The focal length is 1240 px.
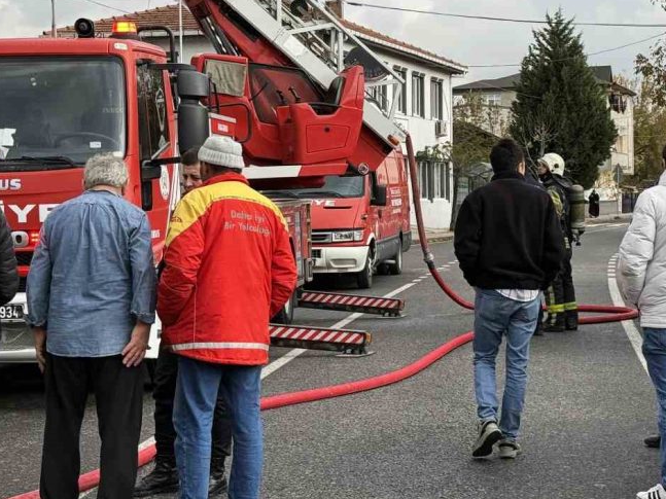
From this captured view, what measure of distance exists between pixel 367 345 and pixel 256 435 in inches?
246

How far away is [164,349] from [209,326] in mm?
584

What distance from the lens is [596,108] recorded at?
65721 millimetres

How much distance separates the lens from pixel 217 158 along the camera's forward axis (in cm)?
558

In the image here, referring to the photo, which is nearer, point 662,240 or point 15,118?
point 662,240

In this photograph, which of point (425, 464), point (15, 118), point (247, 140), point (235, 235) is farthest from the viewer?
point (247, 140)

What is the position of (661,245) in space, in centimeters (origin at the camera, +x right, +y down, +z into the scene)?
(162, -2, 602)

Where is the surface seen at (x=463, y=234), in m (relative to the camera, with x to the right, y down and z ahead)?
(0.76, -0.09, 7.17)

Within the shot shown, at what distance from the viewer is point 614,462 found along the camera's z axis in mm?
6938

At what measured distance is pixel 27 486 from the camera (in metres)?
6.77

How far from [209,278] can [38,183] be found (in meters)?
3.80

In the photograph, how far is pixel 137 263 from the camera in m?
5.66

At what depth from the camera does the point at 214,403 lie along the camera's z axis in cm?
568

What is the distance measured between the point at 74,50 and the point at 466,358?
446 centimetres

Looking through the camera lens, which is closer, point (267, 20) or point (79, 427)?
point (79, 427)

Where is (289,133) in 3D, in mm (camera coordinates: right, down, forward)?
(-450, -1218, 13031)

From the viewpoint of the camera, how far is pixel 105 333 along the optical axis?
5636mm

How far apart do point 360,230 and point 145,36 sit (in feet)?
19.1

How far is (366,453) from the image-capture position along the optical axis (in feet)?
24.0

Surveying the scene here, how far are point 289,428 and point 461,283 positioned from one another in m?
12.4

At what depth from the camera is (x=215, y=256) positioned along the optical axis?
5472 millimetres

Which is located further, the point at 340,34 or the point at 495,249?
the point at 340,34

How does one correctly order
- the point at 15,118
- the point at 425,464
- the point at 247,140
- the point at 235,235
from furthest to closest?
1. the point at 247,140
2. the point at 15,118
3. the point at 425,464
4. the point at 235,235
